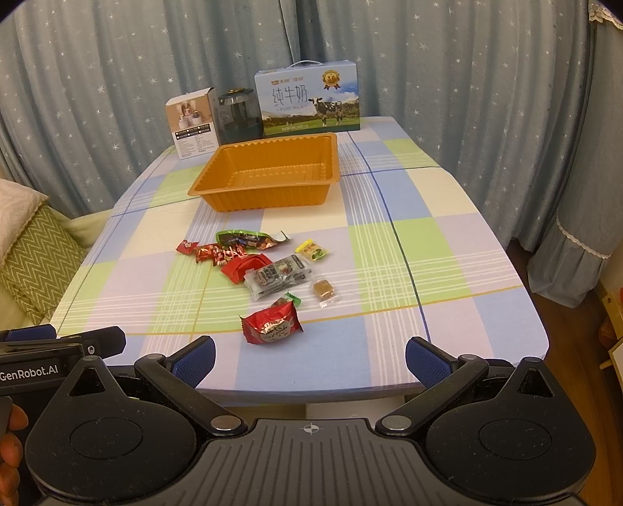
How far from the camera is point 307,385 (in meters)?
0.293

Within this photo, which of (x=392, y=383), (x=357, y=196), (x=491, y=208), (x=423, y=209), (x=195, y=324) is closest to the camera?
(x=392, y=383)

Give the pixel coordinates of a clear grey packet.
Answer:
(278,276)

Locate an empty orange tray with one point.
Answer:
[272,200]

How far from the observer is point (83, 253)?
1018 millimetres

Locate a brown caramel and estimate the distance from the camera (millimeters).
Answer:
(324, 290), 367 millimeters

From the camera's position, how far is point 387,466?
0.044 metres

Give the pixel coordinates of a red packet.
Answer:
(272, 322)

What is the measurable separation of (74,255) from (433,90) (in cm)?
158.7

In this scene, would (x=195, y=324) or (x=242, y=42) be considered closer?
(x=195, y=324)

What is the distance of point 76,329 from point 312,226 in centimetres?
45.3

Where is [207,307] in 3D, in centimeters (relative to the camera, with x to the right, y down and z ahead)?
(-14.3, 5.2, 38.2)

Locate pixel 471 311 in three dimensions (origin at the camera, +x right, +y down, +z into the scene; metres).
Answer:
(0.202, 0.053, 0.326)

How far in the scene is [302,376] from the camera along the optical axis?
11.85 inches

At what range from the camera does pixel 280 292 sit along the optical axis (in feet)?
1.268

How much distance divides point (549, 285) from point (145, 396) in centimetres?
160.5

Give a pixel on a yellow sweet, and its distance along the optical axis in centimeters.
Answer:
[311,250], 42.1 centimeters

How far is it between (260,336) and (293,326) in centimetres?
3.8

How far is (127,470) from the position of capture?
0.118 feet

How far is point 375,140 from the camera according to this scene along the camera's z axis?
0.708 meters

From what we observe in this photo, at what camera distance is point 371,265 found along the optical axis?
402mm

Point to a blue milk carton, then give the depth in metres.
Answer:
(307,103), 0.708 metres

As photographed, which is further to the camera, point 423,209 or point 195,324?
point 423,209
